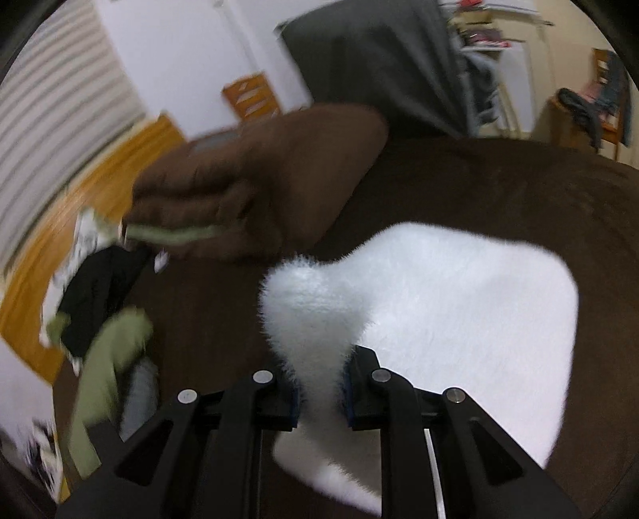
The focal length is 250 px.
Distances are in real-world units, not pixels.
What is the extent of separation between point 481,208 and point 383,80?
383 mm

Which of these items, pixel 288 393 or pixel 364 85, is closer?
pixel 288 393

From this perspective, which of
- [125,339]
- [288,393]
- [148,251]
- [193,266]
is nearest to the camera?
[288,393]

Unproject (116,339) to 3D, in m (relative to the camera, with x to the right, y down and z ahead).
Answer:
(-0.336, 0.123, 0.296)

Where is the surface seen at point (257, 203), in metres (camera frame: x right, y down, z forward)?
(-0.099, -0.104, 0.389)

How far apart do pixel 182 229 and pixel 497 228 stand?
691 millimetres

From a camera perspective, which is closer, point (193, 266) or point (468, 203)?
point (468, 203)

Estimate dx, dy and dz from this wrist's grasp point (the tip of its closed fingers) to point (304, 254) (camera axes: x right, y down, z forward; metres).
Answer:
(-0.023, -0.056, 0.295)

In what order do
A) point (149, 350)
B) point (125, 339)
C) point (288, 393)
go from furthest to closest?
point (149, 350) → point (125, 339) → point (288, 393)

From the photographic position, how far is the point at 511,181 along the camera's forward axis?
0.336 m

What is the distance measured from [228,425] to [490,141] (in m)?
0.687

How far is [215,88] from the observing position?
3.781 ft

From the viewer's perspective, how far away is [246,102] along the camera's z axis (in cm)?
130.9

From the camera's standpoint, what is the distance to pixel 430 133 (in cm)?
52.7

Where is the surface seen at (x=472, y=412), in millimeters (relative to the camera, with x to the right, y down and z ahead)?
(47, 44, 53)

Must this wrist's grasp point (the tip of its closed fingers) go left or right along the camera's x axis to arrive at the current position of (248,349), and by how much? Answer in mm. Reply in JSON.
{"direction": "left", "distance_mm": 107}

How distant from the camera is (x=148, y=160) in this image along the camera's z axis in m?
0.907

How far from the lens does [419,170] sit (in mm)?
461

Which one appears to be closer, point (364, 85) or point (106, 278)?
point (364, 85)

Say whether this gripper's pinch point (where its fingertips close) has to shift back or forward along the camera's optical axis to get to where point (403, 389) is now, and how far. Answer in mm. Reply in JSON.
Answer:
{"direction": "back", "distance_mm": 60}

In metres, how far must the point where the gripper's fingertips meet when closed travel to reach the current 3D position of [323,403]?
0.049

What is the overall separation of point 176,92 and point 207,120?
0.286 m

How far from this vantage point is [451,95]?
0.415 meters

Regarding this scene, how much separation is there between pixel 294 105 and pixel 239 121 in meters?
0.473

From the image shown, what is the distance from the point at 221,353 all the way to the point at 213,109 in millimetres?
1456

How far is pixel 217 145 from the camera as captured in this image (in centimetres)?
58.8

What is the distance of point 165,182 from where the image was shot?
576mm
